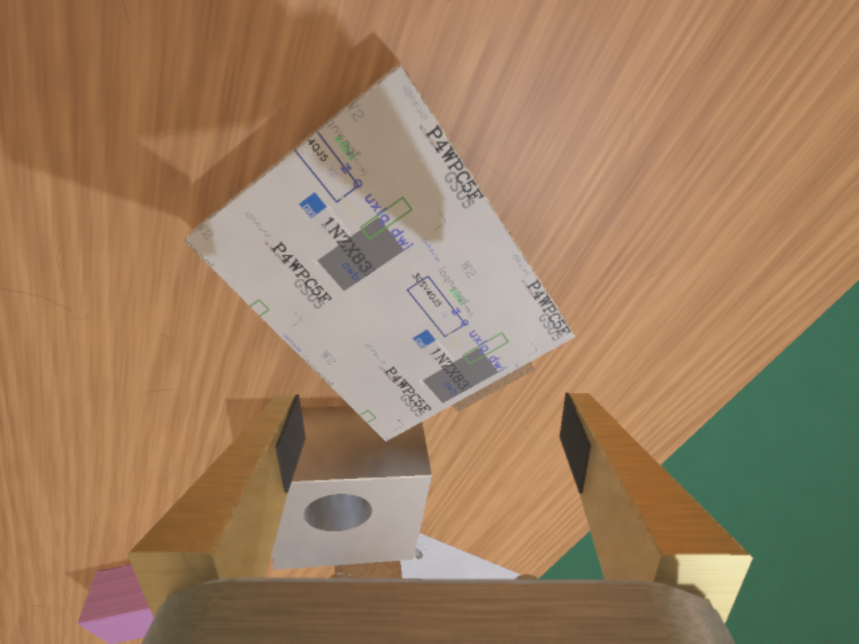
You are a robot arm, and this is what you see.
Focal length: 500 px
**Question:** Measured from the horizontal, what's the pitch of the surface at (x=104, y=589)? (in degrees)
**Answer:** 90°

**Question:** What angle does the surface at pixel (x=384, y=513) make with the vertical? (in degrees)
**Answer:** 90°

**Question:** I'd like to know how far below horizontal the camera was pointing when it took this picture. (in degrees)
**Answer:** 50°

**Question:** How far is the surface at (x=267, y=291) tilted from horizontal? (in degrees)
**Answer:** 10°

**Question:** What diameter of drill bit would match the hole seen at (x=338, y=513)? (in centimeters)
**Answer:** 4.0 cm

